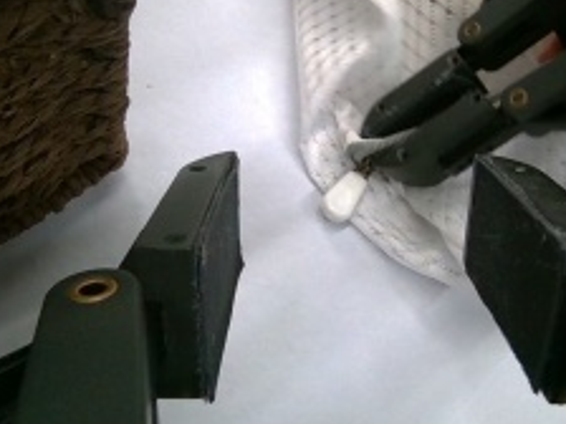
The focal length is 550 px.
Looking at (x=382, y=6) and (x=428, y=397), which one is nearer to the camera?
(x=428, y=397)

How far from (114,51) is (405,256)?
0.370 ft

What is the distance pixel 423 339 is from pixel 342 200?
50 millimetres

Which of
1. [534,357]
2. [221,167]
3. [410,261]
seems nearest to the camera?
[534,357]

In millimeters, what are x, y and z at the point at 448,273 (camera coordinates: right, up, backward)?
(55, -20, -180)

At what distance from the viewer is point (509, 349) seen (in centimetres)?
17.9

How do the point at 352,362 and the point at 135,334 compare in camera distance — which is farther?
the point at 352,362

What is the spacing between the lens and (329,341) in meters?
0.162

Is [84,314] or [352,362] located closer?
[84,314]

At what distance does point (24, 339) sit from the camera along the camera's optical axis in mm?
138

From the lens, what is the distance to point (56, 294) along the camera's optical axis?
0.225 ft

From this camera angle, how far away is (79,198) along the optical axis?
0.156m

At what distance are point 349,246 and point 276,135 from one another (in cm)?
4.4

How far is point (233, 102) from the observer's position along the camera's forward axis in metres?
0.183

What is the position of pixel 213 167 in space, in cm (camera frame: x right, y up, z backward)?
(-1.2, 0.8, -9.8)

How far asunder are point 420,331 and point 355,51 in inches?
3.79

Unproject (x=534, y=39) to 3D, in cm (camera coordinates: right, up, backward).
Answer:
(8.0, 5.5, -16.9)

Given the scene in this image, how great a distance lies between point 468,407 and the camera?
0.548 ft

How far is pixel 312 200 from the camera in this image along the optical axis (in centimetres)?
17.8

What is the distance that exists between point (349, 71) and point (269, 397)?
10.8 centimetres

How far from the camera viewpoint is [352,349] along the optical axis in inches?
6.42

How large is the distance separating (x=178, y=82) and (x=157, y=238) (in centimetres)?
11.6

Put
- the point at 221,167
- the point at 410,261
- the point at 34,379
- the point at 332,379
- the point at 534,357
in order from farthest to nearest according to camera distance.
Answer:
the point at 410,261 > the point at 332,379 > the point at 221,167 > the point at 534,357 > the point at 34,379
